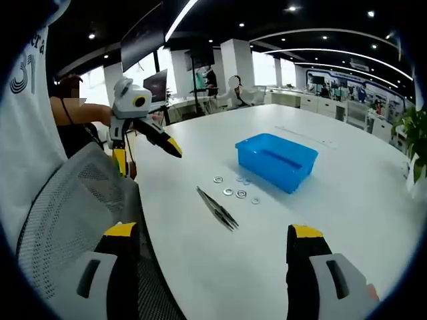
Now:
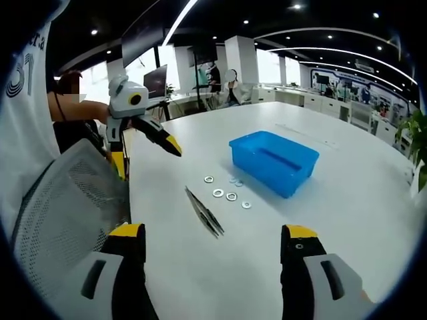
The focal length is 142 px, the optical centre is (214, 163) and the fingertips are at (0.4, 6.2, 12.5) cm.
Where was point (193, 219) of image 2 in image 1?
[206, 216]
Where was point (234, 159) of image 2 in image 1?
[240, 159]
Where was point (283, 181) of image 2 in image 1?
[286, 178]
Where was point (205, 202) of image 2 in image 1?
[217, 200]
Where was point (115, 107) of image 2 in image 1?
[120, 108]
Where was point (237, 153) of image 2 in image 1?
[242, 154]
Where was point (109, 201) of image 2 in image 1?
[119, 204]
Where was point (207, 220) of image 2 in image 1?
[221, 216]
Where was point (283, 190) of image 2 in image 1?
[286, 186]
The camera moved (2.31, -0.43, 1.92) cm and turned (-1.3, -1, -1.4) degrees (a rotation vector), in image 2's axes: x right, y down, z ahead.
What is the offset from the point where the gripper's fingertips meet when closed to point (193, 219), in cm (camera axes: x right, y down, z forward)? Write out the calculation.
In image 1: (206, 216)
Lens distortion: too large to triangulate
Depth ≈ 20.7 cm
Right of the camera ≈ -3.3 cm
Down from the camera ≈ 8.7 cm
Offset = (right, down, depth) − fingertips = (-3.3, 8.7, 20.7) − (0.4, 6.2, 12.5) = (-3.7, 2.5, 8.2) cm
Between the fingers? no
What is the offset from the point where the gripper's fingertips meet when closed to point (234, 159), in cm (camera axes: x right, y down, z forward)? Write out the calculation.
In image 1: (240, 159)
Lens distortion: small
Corrected for the turn = (240, 159) rotated by (1.3, 1, 1.4) degrees = (243, 156)
Parallax in x = 243 − 234 = 9 px, too small to triangulate
Depth ≈ 31.4 cm
Right of the camera = (x − centre x) × depth / focal length = (234 − 214) × 31.4 / 142 = 4.4 cm
Down from the camera = (y − centre y) × depth / focal length = (159 − 163) × 31.4 / 142 = -0.9 cm
Offset = (right, down, depth) − fingertips = (4.4, -0.9, 31.4) − (0.4, 6.2, 12.5) = (4.0, -7.1, 18.9) cm
Between the fingers? no
